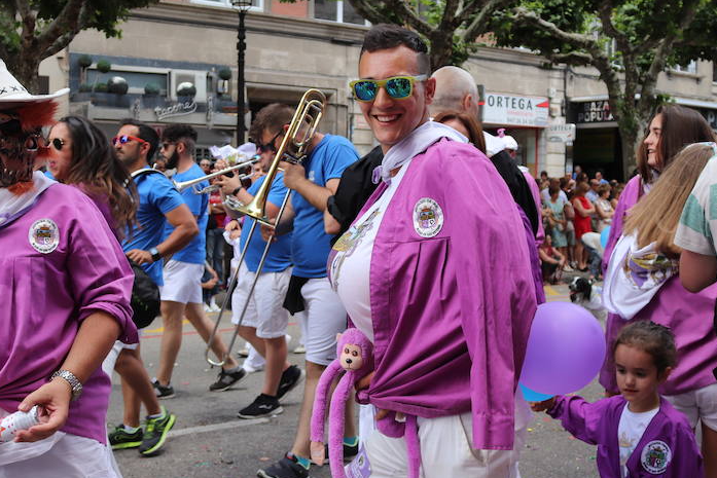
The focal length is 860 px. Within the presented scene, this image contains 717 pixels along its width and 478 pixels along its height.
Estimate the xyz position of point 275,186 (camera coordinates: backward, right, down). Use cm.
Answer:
(-612, -59, -37)

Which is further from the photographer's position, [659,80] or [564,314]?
[659,80]

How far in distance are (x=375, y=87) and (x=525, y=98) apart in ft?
82.1

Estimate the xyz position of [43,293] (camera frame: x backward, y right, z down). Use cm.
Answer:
(-253, -92, 16)

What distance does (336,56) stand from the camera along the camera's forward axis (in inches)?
863

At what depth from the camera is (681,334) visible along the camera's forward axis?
3.77m

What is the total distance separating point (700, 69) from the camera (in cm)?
3216

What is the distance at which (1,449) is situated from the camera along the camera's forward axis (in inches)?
95.9

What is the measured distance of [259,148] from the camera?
567 cm

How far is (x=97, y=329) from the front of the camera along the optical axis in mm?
2592

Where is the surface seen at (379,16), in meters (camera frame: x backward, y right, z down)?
(-14.80, 0.36, -3.85)

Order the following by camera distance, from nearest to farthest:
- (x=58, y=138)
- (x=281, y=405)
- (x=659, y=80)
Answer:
1. (x=58, y=138)
2. (x=281, y=405)
3. (x=659, y=80)

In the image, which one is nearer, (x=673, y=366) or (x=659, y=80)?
(x=673, y=366)

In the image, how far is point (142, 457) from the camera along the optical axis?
5.51 meters

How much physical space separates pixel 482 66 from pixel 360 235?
23877mm

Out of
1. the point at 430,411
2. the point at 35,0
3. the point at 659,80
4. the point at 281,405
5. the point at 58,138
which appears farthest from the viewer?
the point at 659,80

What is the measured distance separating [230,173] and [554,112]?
74.2 ft

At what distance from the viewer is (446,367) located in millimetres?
2529

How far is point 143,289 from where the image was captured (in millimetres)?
4944

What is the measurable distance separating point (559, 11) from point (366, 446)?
18640 mm

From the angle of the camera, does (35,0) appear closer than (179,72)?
Yes

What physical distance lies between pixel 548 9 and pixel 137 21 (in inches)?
369

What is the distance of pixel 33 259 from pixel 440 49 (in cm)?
1276
